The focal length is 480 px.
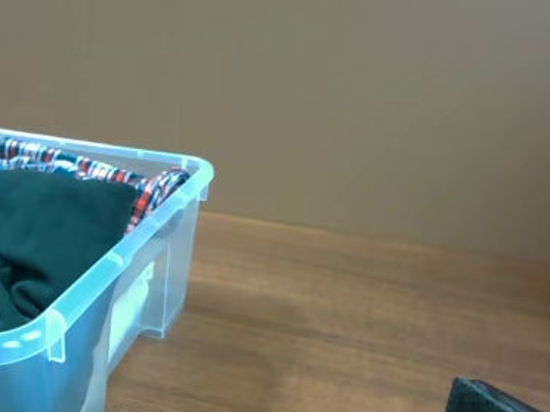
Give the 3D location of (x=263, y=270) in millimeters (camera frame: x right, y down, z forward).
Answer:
(-13, 70, 516)

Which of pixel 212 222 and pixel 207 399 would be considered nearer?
pixel 207 399

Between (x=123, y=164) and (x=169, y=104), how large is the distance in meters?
0.205

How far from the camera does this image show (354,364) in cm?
39.4

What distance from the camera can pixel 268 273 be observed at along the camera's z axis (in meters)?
0.513

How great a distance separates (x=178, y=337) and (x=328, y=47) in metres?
0.355

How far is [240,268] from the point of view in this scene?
517 millimetres

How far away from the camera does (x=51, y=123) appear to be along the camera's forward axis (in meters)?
0.636

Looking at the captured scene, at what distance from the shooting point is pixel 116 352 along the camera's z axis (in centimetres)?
33.0

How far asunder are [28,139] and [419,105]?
415mm

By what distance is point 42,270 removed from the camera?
243 mm

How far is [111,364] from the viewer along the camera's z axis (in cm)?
33.5

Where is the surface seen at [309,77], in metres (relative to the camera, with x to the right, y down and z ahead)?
(0.038, -0.148, 0.566)

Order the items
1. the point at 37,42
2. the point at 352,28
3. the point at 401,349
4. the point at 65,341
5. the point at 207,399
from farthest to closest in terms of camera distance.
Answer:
the point at 37,42
the point at 352,28
the point at 401,349
the point at 207,399
the point at 65,341

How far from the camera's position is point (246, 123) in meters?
0.599

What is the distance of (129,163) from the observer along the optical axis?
41.9 centimetres

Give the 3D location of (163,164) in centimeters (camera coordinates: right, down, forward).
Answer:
(-9.9, -3.6, 41.7)

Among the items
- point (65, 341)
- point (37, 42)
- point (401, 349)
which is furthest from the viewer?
point (37, 42)

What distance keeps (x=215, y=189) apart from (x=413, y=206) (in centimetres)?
25.2

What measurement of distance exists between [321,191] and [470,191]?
0.174 m

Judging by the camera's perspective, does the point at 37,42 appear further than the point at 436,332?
Yes

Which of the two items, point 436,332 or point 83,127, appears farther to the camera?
point 83,127

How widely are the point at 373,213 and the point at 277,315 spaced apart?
23.3cm
